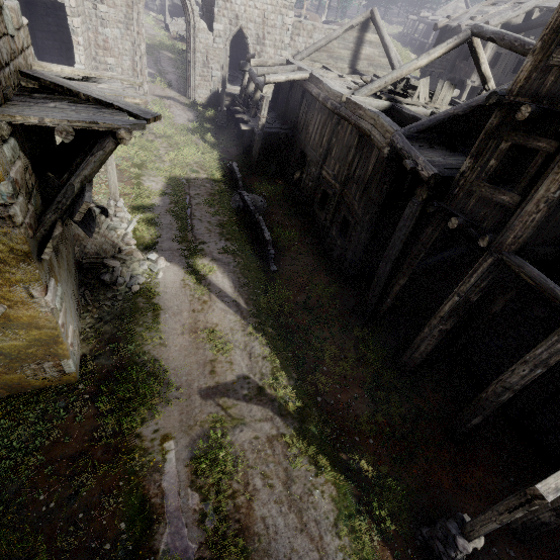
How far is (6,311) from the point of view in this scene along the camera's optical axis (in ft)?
21.7

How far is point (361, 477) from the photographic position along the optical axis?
814cm

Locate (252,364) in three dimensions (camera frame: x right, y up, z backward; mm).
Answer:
(-873, -2640, -9929)

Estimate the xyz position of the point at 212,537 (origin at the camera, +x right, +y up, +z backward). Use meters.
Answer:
(-1.41, -5.39, -6.53)

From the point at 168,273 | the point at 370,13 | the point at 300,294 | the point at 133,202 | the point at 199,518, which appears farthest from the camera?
the point at 370,13

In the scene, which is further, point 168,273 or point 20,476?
point 168,273

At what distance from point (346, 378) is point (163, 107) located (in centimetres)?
2369

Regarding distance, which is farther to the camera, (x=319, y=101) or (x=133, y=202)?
(x=319, y=101)

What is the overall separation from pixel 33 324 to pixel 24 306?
0.55 metres

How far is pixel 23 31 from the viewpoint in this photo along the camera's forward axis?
7958 millimetres

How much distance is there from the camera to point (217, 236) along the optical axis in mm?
14528

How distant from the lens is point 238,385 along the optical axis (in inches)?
366

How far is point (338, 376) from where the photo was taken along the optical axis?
10.4 m

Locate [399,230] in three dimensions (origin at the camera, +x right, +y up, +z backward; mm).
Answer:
(3907, 1577, -10724)

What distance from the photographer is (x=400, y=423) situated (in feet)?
31.3

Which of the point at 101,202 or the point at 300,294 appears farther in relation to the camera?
the point at 101,202

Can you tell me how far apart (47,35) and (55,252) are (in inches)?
898

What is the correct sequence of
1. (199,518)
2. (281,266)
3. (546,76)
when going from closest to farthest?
(199,518), (546,76), (281,266)

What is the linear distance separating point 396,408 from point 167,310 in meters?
7.99

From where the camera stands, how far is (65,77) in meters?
8.32

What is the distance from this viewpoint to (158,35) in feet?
131

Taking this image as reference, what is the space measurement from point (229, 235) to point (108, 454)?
32.0 ft

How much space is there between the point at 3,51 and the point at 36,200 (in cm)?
272
